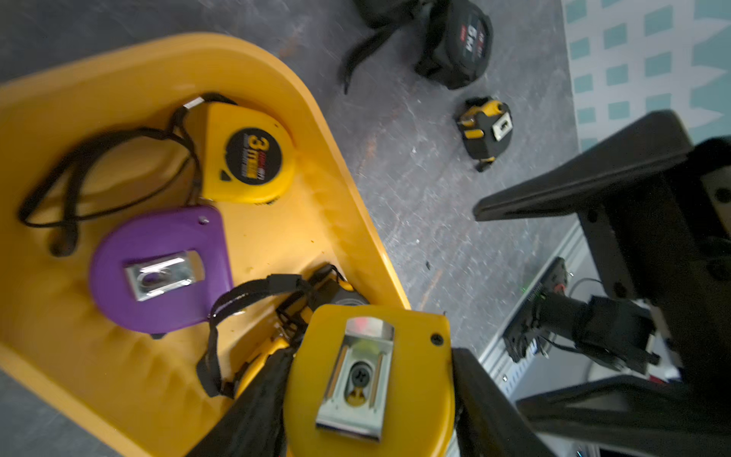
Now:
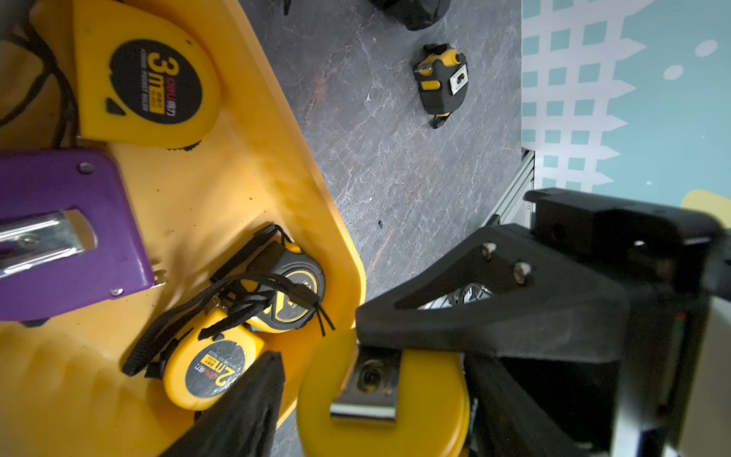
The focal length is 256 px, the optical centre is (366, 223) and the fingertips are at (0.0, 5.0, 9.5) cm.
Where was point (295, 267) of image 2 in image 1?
[347, 303]
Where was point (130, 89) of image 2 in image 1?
[235, 162]
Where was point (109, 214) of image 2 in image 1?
[214, 254]
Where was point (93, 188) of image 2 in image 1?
[205, 234]
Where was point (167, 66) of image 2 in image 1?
[260, 143]
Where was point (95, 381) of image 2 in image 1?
[188, 391]
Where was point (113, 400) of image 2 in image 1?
[198, 412]
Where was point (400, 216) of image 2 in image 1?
[448, 257]
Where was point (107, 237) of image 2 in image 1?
[210, 271]
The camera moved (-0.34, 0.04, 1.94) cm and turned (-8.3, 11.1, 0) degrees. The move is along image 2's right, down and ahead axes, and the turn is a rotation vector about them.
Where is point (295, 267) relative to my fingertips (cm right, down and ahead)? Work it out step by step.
In image 1: (347, 303)
Lens distortion: small
Without the rotation = (347, 303) rotated by (8.3, -11.1, 0) degrees = (297, 266)
Shift in x = 297 - 295 = 2 px, too small to triangulate
Estimated depth ≈ 19.6 cm
Right of the camera ≈ -5.5 cm
Down from the camera ≈ 3.1 cm
From the fingertips = (right, down, depth) - fingertips = (-5.5, 3.1, 19.6) - (0.0, 5.0, 9.5) = (-5.5, -1.9, 10.1) cm
Between the fingers? no
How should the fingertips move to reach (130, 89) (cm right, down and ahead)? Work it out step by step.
In image 1: (235, 162)
Lens distortion: small
Without the rotation = (235, 162) rotated by (8.3, -11.1, 0) degrees = (155, 109)
Shift in x = 155 - 130 = 25 px
Pixels from centre = 155 - 366 = -211 px
Depth = (focal length · move right - pixels from centre · move ahead) / shift = (256 · (-0.34) - (-211) · 1.94) / 25 = (-87.04 - (-409.34)) / 25 = 322.3 / 25 = 12.9 cm
Right of the camera ≈ -12.0 cm
Down from the camera ≈ -6.3 cm
From the fingertips = (right, down, depth) - fingertips = (-12.0, -6.3, 12.9) - (0.0, 5.0, 9.5) = (-12.0, -11.3, 3.4) cm
Between the fingers? no
